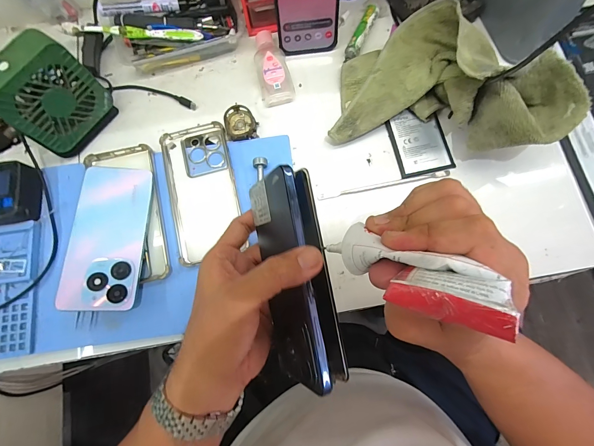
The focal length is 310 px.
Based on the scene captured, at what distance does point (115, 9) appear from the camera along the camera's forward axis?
394mm

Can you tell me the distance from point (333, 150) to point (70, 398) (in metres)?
1.204

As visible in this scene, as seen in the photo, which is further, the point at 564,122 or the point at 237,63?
the point at 237,63

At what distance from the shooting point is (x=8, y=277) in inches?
13.80

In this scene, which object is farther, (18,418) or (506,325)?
(18,418)

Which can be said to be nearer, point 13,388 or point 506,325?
point 506,325

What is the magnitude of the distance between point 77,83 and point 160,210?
6.62 inches

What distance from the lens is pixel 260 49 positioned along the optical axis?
1.341ft

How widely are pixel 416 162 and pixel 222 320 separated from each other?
0.980ft

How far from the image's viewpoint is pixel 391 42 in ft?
1.227

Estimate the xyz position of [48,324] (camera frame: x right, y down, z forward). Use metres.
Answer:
(-0.275, 0.112, 0.338)

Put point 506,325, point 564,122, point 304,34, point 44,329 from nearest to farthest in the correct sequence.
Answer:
1. point 506,325
2. point 564,122
3. point 44,329
4. point 304,34

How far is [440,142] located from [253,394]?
16.60 inches

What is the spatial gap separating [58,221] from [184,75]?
0.247 m

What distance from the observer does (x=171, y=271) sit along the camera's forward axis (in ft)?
1.142

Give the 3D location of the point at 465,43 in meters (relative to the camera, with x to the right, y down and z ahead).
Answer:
(0.170, -0.181, 0.309)

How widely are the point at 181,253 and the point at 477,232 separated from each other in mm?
300

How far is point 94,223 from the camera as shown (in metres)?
0.332

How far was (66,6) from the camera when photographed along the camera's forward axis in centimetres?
42.9

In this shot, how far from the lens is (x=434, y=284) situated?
0.152 metres

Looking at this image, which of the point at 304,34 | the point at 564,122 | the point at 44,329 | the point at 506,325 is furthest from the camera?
the point at 304,34

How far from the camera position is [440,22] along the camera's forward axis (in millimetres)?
366

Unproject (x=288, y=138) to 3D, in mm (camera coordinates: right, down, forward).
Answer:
(-11, -106, 386)
